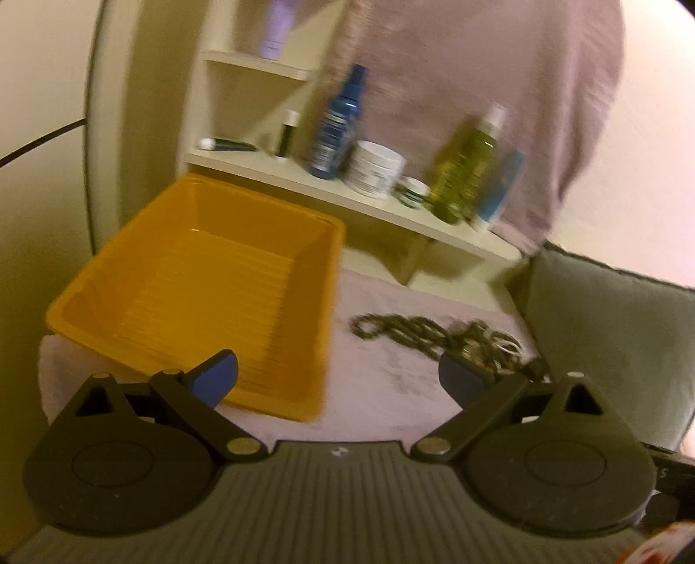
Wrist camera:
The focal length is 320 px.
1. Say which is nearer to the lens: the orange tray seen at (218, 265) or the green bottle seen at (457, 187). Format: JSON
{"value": "orange tray"}
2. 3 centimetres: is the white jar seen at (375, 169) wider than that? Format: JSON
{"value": true}
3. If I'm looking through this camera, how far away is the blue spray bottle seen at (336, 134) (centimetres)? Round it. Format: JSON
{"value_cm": 39}
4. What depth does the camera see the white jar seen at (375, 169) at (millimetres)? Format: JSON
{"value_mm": 411}
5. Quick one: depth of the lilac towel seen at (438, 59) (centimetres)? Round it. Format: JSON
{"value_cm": 37}
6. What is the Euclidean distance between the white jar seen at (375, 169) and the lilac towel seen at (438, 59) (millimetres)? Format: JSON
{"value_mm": 196}
